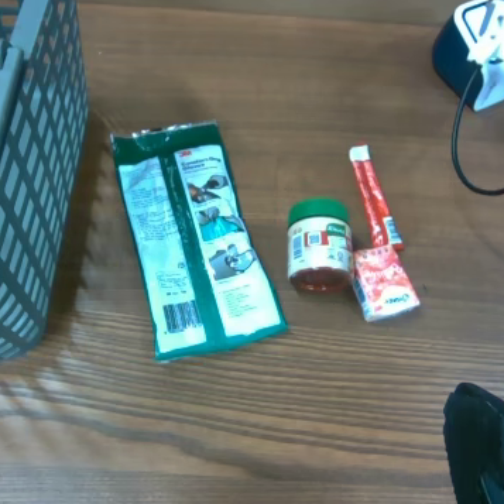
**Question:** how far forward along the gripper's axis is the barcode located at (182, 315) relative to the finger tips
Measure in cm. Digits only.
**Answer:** 32.5

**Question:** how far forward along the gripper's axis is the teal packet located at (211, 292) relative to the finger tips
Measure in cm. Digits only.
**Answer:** 34.6

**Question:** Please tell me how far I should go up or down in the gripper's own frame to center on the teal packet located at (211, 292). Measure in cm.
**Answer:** down: 18.2

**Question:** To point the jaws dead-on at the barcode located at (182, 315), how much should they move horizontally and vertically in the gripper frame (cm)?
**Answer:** left: 2.5, down: 19.6

